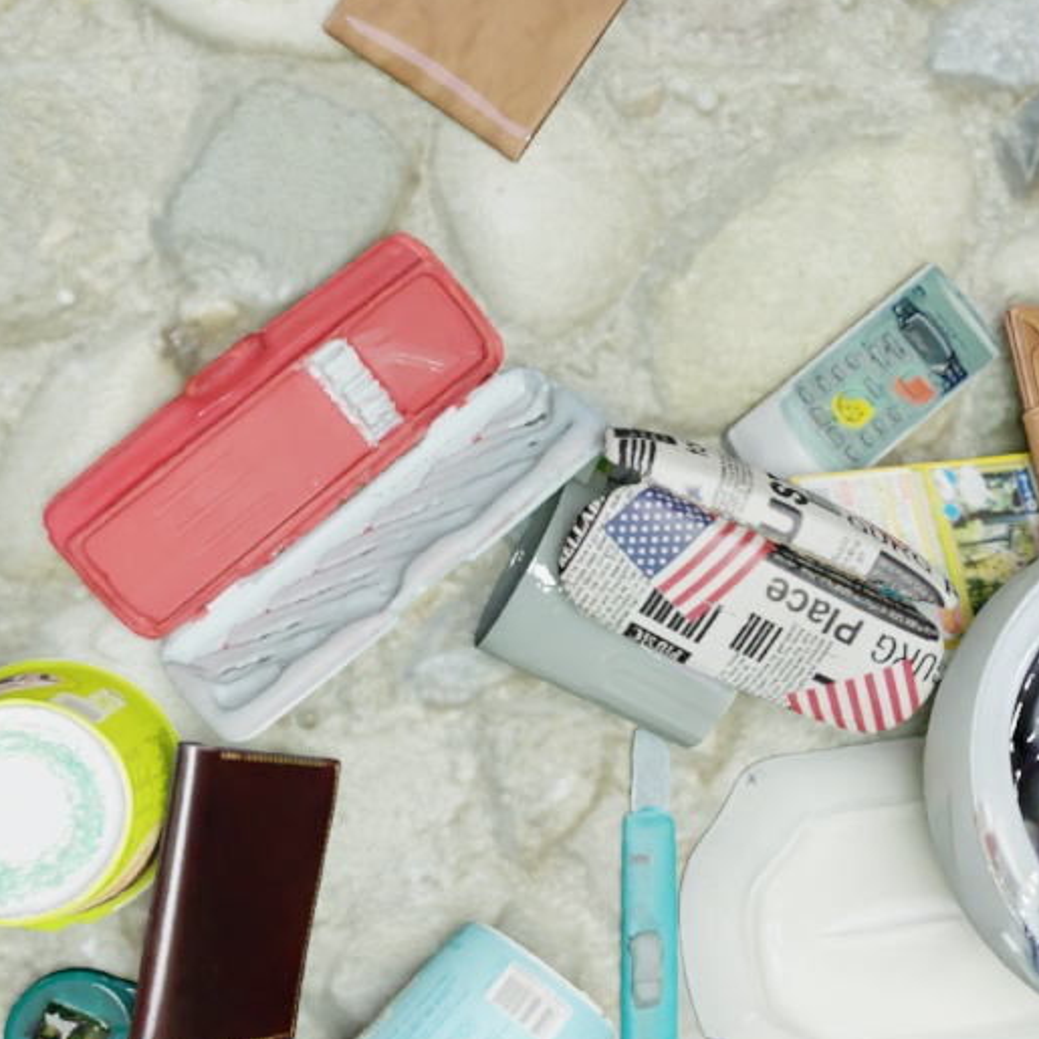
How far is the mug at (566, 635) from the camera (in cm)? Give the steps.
Edge pixels: (549, 500), (692, 747)
Physical size across the line of sight ≈ 12.3 cm
Apparent size = √((692 - 549)² + (747 - 500)²) = 285 px
Focal length ≈ 1850 px
Depth = focal length · physical size / apparent size = 1850 · 12.3 / 285 = 79.8 cm
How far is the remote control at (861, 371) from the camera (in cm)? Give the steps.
Edge pixels: (770, 471), (972, 304)
Physical size across the line of sight ≈ 12.1 cm
Apparent size = √((972 - 770)² + (471 - 304)²) = 262 px
Depth = focal length · physical size / apparent size = 1850 · 12.1 / 262 = 85.4 cm
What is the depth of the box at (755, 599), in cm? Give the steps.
Edge pixels: (581, 508), (940, 670)
Physical size across the line of sight ≈ 15.9 cm
Apparent size = √((940 - 581)² + (670 - 508)²) = 394 px
Depth = focal length · physical size / apparent size = 1850 · 15.9 / 394 = 74.7 cm
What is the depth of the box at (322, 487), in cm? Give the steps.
Edge pixels: (126, 629), (489, 320)
Physical size across the line of sight ≈ 19.8 cm
Apparent size = √((489 - 126)² + (629 - 320)²) = 477 px
Depth = focal length · physical size / apparent size = 1850 · 19.8 / 477 = 76.8 cm
